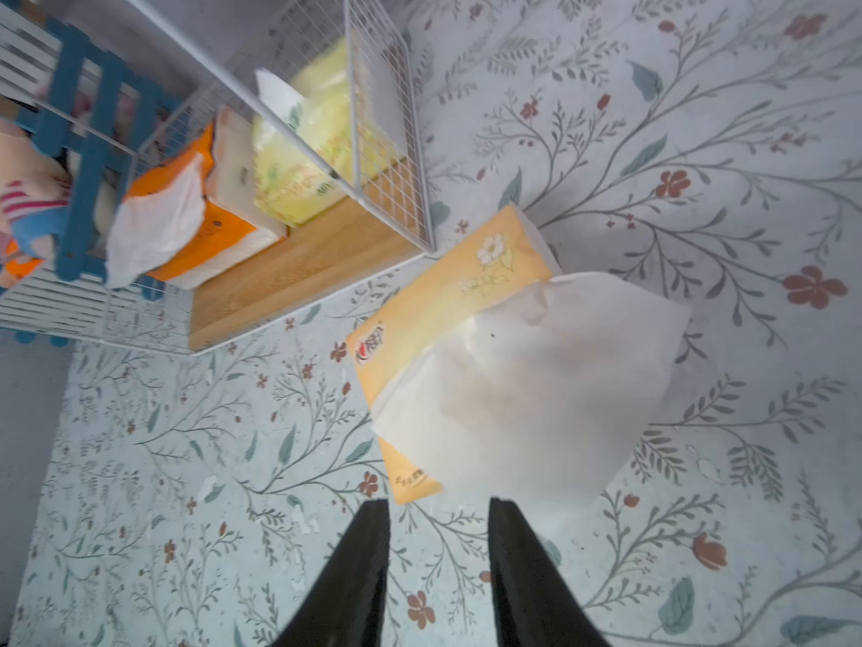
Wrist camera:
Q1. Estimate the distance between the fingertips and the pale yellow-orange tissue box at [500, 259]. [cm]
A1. 11 centimetres

